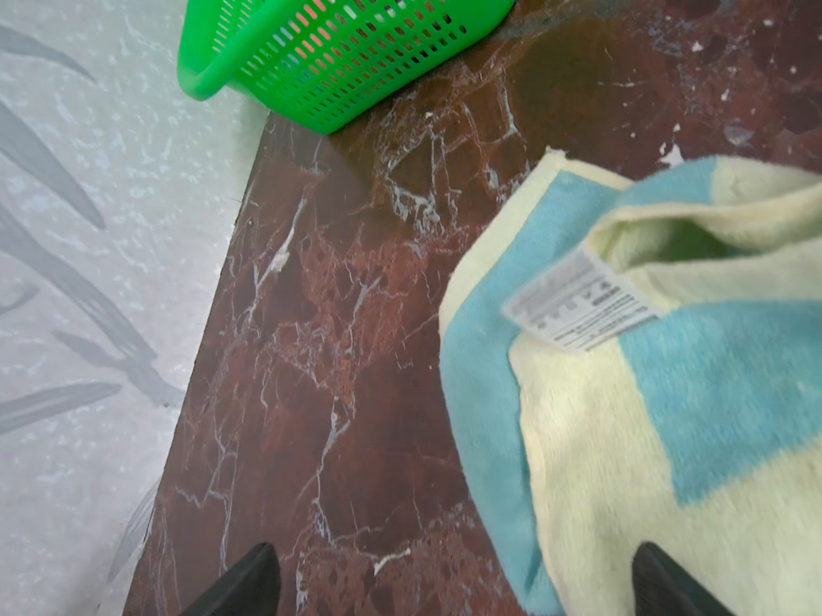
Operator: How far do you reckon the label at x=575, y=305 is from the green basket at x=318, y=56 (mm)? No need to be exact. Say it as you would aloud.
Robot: Two hundred thirty-two millimetres.
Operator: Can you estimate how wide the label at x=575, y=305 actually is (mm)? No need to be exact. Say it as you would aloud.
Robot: Thirty-two millimetres.
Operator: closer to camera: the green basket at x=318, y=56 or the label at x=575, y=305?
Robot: The label.
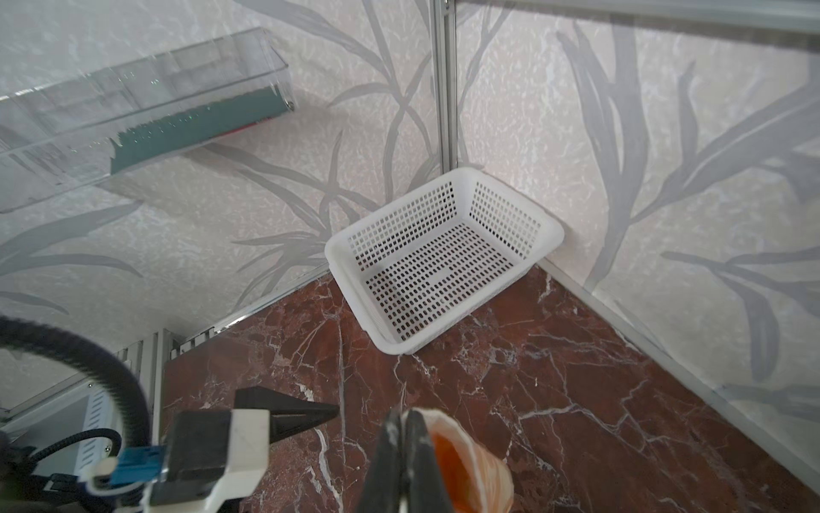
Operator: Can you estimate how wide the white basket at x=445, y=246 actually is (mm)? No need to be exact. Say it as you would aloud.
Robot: Three hundred fifty-seven millimetres.
